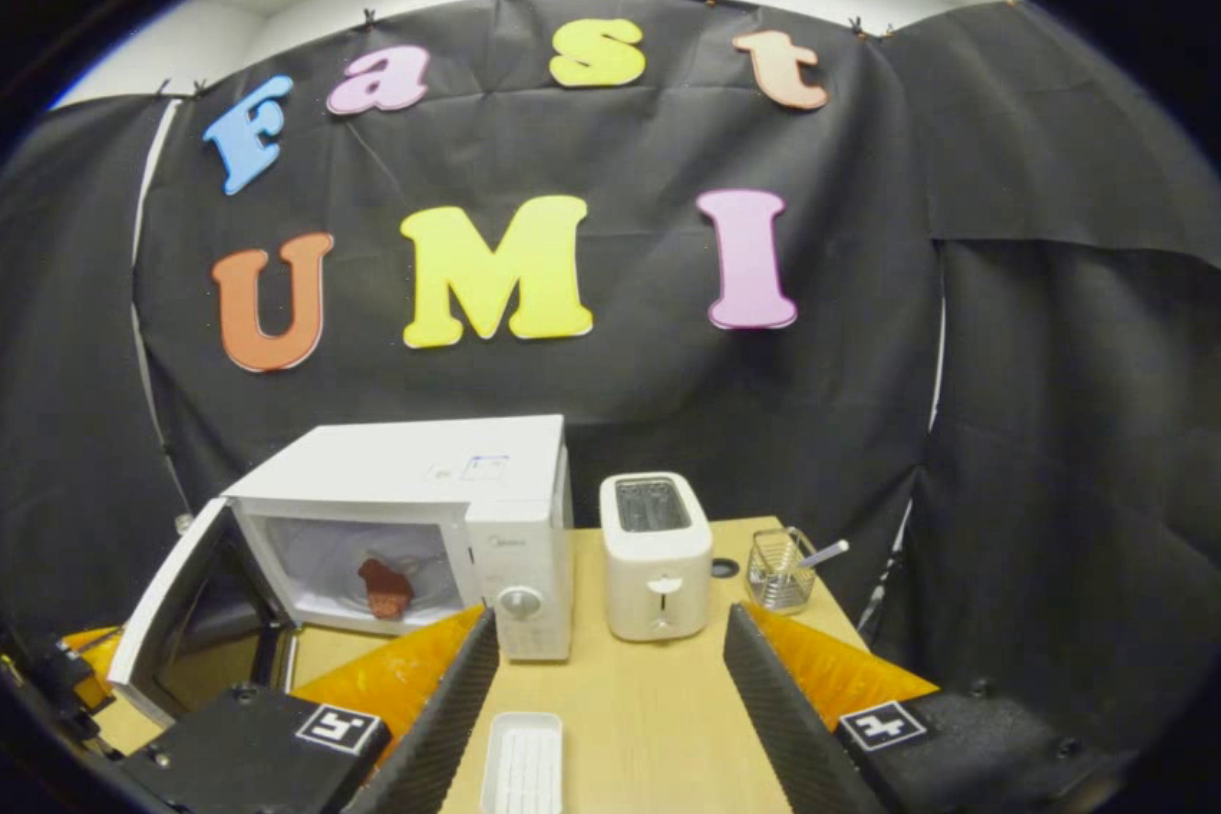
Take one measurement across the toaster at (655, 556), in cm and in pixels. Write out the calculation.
Physical span ≈ 11.7 cm
Edges: (605, 560), (711, 552)
Span in the image = √((711 - 605)² + (560 - 552)²) = 106 px
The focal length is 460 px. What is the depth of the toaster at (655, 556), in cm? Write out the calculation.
Distance from the camera = focal length · physical span / span in the image = 460 · 11.7 / 106 = 50.8 cm
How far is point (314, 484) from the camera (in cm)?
45.6
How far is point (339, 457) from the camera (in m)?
0.535
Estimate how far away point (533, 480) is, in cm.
47.3
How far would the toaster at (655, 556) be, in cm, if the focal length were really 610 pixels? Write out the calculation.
Distance from the camera = focal length · physical span / span in the image = 610 · 11.7 / 106 = 67.3 cm
